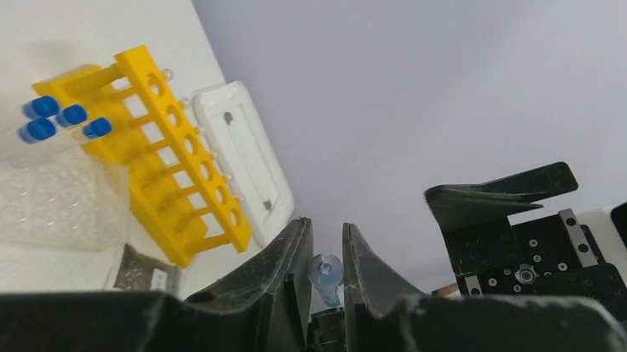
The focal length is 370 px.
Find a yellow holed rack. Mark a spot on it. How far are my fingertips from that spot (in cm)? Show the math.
Where the fingertips would meet: pixel (326, 227), depth: about 14.9 cm
Yellow holed rack: pixel (171, 219), depth: about 42.1 cm
Ahead = object depth - fingertip depth = 42.1 - 14.9 = 27.2 cm
Right of the fingertips: about -18.8 cm
Down from the fingertips: about 2.0 cm
Total distance = sqrt(ahead^2 + right^2 + down^2) = sqrt(27.2^2 + (-18.8)^2 + 2.0^2) = 33.1 cm
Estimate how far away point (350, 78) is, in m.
0.748
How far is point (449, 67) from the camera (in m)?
0.732
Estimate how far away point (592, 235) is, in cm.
25.4
